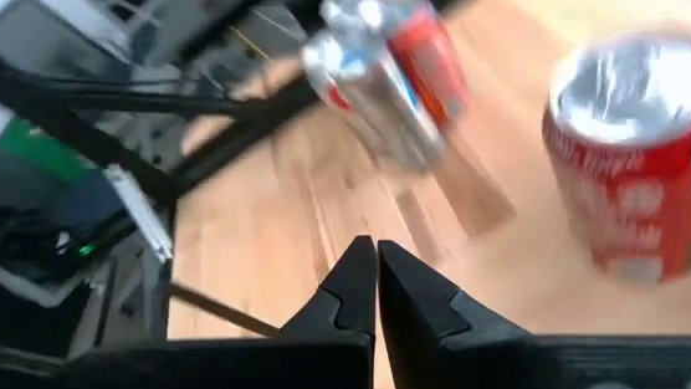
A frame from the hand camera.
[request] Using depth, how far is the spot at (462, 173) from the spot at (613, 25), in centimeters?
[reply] 20.0
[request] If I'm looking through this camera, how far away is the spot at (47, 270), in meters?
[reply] 0.668
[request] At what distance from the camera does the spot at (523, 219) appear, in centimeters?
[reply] 27.5
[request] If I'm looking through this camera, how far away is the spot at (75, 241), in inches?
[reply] 27.4
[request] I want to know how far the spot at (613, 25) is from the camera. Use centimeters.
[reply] 37.2
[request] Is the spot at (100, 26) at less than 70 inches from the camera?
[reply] no
